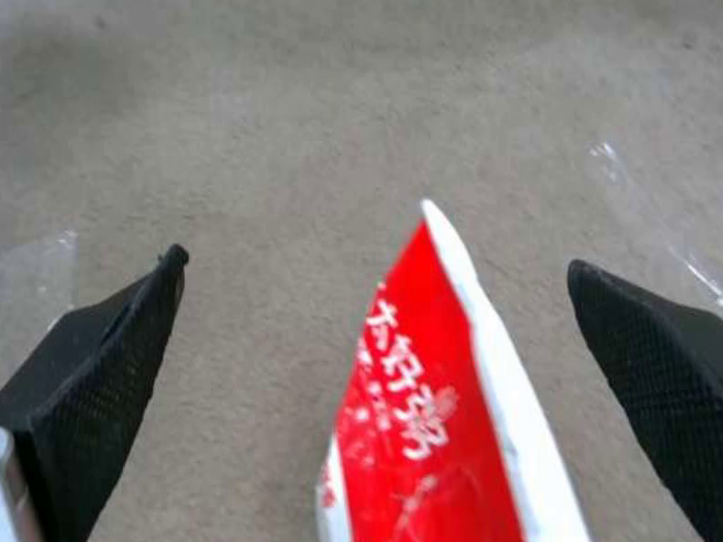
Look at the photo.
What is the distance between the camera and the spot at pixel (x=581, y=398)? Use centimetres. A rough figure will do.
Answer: 26
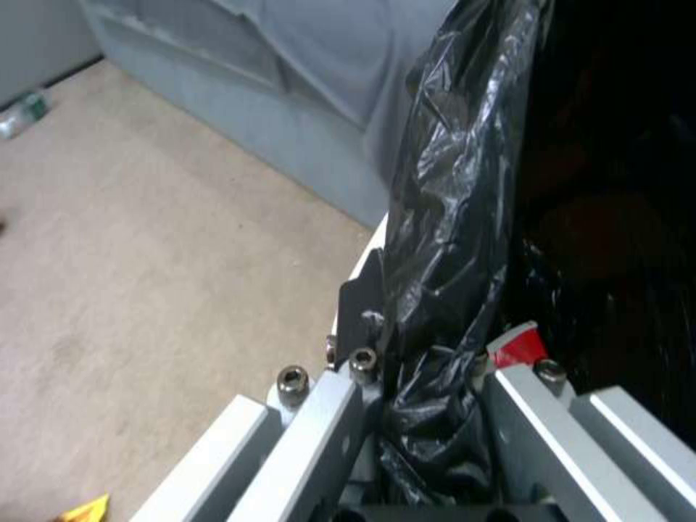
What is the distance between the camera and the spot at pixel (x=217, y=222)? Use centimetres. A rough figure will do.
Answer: 72
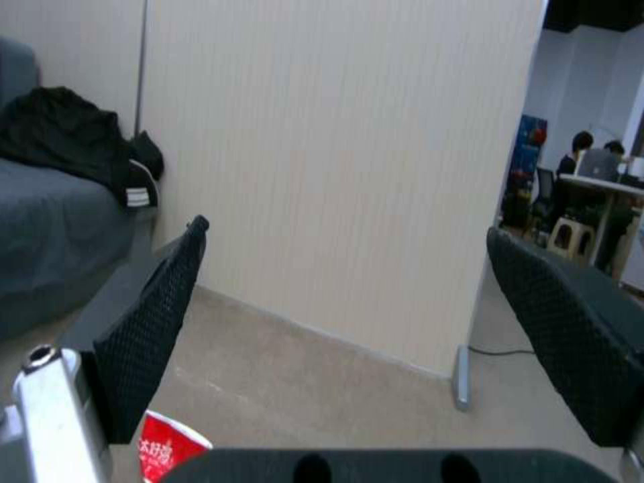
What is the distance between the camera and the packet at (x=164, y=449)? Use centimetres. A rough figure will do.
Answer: 59
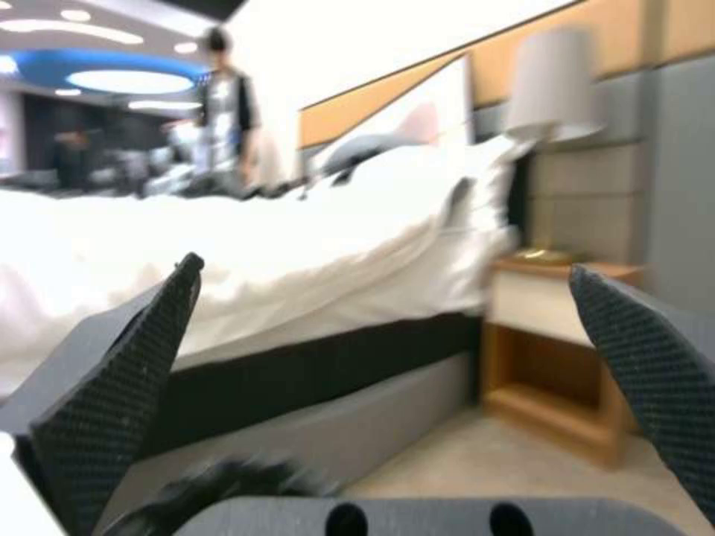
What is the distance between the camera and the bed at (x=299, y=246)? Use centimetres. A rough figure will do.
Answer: 76
